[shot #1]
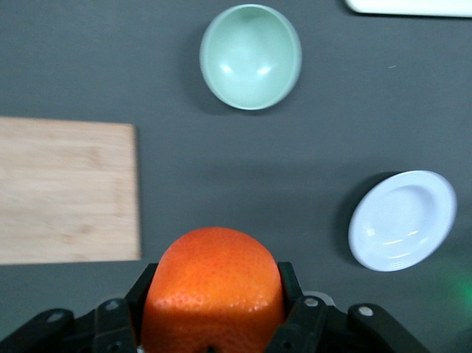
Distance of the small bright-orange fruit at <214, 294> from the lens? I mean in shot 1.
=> 115 mm
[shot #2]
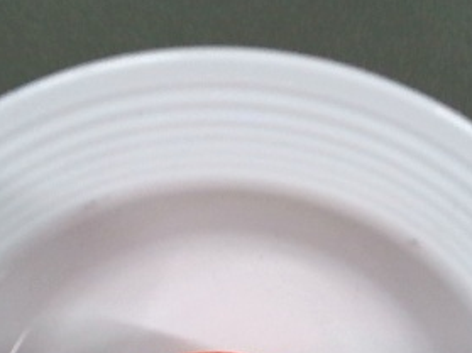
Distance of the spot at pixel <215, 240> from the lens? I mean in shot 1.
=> 141 mm
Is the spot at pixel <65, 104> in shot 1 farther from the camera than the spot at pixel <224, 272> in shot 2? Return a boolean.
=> true
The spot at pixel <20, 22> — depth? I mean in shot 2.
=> 182 mm
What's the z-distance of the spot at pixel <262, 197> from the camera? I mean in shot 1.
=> 517 mm
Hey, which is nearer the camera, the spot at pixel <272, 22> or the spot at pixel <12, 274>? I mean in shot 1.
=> the spot at pixel <272, 22>
